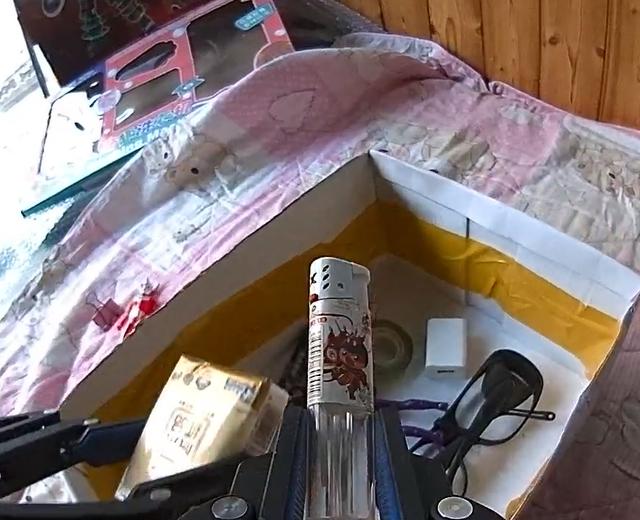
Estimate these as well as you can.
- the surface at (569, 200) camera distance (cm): 43
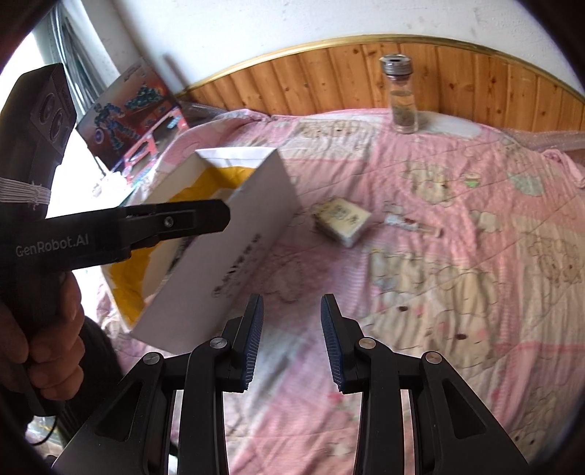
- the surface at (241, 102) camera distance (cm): 70
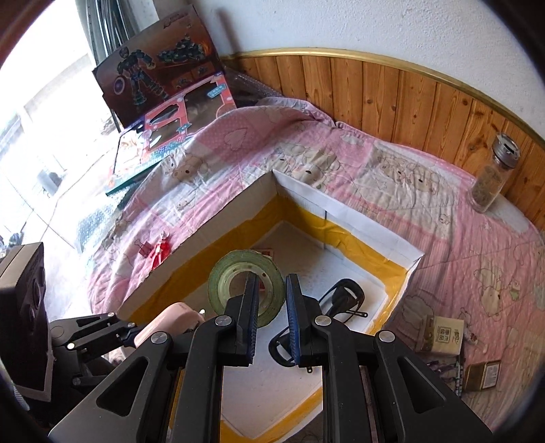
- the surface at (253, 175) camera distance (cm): 48
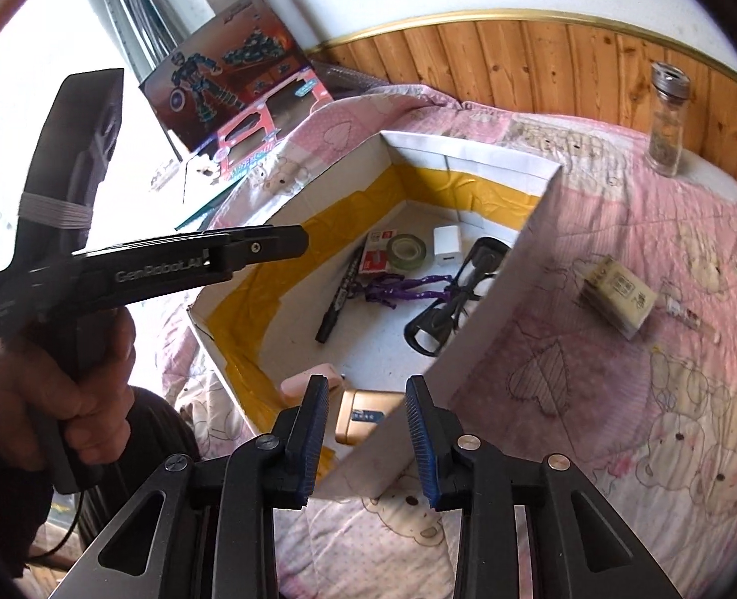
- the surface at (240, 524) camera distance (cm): 5
